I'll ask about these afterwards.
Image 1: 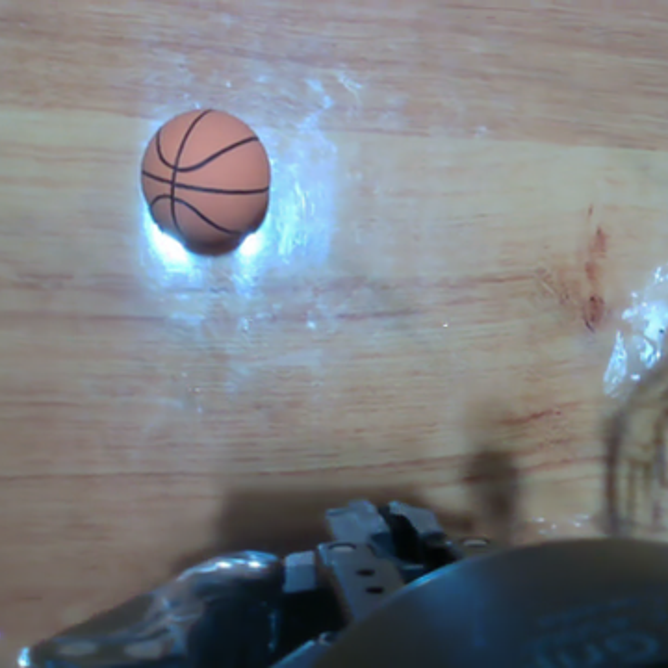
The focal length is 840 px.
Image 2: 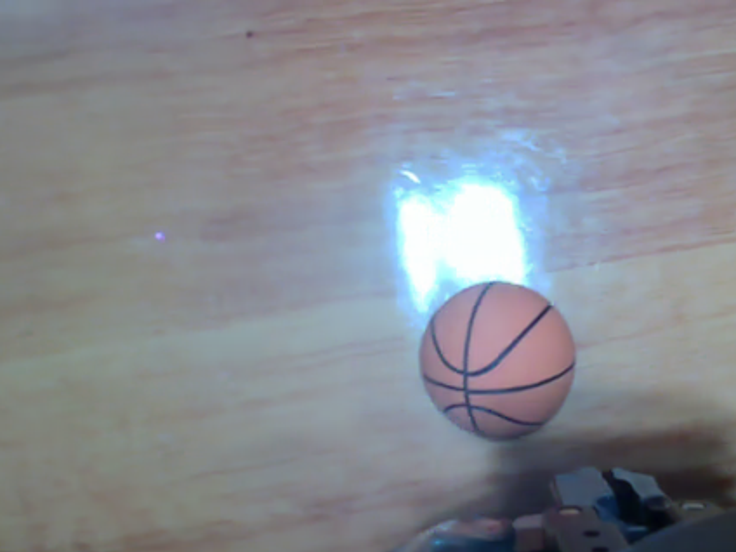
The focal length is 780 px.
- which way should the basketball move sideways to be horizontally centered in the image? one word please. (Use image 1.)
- right
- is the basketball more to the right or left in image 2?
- right
